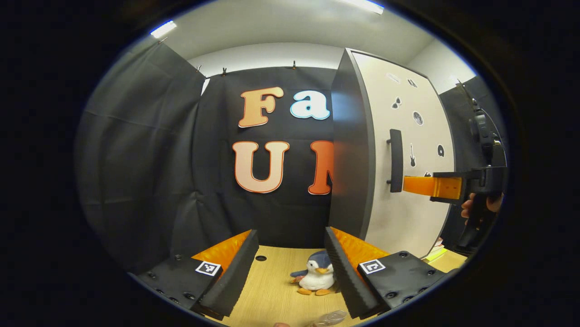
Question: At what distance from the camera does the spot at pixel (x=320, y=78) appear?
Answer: I'd estimate 79.7 cm.

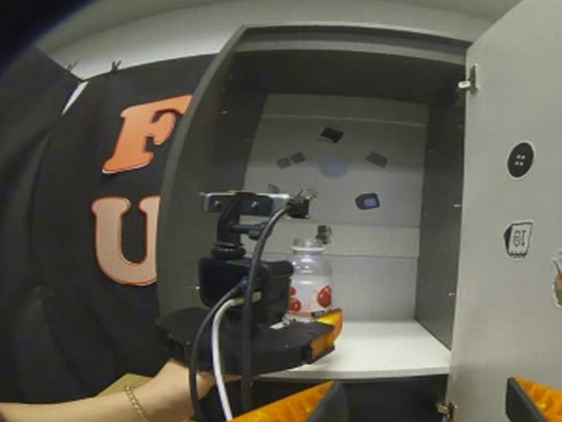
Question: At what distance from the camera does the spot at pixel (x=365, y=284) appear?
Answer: I'd estimate 26.9 cm.

